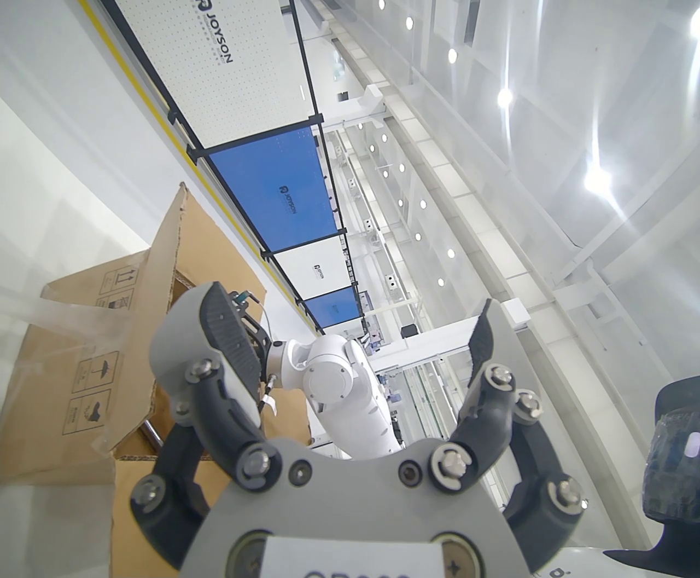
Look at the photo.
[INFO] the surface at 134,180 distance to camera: 1.406 metres.
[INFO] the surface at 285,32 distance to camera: 1.674 metres.
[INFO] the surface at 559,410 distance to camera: 4.365 metres.
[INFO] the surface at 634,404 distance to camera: 3.491 metres.
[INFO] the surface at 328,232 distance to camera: 3.301 metres.
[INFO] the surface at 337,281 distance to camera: 4.103 metres.
